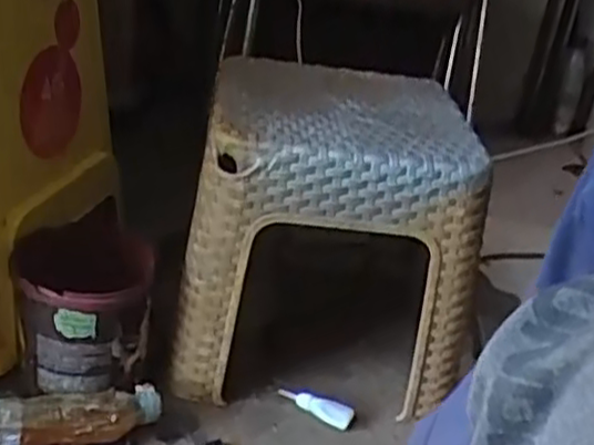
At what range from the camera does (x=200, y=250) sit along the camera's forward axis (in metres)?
0.76

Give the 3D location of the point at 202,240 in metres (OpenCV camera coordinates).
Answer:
(-0.092, 0.018, 0.753)

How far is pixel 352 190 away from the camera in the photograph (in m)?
0.73

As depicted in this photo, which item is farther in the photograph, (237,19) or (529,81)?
(529,81)

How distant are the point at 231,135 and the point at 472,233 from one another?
25.4cm

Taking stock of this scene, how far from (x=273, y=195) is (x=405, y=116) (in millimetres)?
198

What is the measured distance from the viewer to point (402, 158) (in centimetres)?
74.2

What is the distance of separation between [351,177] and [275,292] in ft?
1.49

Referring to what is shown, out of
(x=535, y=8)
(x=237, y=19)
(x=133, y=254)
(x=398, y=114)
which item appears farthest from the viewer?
(x=535, y=8)

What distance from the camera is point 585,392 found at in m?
0.23

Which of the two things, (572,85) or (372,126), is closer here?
(372,126)

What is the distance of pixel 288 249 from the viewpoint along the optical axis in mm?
1127

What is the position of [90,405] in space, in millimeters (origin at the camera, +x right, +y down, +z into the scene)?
(-196, 174, 731)

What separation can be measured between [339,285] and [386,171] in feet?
1.63

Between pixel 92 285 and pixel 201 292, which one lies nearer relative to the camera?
pixel 201 292

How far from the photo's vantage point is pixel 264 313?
114.4cm

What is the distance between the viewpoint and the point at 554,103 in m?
1.73

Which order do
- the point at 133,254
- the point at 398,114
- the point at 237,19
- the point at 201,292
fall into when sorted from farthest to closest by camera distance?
the point at 237,19 → the point at 133,254 → the point at 398,114 → the point at 201,292

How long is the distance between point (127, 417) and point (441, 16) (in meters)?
0.98

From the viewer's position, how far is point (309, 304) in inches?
47.15

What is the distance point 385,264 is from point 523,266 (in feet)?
0.69

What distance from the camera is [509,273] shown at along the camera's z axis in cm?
120.9

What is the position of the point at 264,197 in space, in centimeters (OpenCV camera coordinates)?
(-3.1, -2.4, 73.2)
